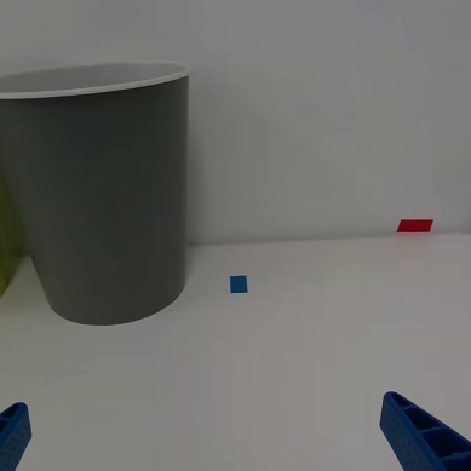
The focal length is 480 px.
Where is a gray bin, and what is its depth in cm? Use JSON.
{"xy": [99, 195], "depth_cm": 40.5}
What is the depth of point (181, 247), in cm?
50.6
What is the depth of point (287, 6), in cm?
49.5
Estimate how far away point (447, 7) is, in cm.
49.6
